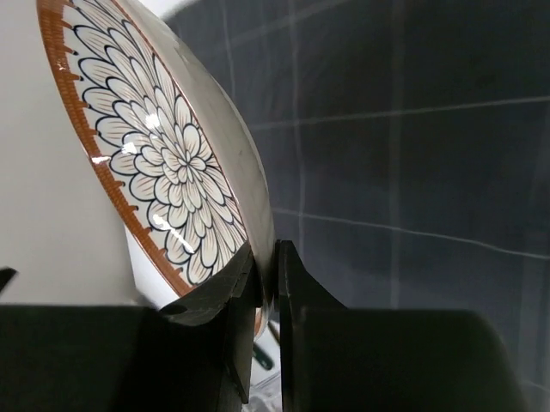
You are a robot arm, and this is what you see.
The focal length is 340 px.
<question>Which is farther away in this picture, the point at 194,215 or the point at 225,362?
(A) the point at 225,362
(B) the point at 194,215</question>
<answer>(B) the point at 194,215</answer>
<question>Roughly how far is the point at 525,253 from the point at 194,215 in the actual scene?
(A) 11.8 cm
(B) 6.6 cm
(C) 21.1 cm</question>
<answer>(C) 21.1 cm</answer>
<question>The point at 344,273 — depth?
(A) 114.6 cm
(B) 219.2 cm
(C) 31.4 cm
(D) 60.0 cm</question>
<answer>(C) 31.4 cm</answer>
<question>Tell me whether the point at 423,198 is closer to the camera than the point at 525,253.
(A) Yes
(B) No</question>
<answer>(B) No</answer>
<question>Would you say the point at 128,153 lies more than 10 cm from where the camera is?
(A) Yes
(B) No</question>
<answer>(A) Yes</answer>
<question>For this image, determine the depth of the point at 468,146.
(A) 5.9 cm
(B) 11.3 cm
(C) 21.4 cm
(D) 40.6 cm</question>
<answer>(C) 21.4 cm</answer>
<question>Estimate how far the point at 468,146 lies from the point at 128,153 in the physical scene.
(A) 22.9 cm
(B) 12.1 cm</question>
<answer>(A) 22.9 cm</answer>
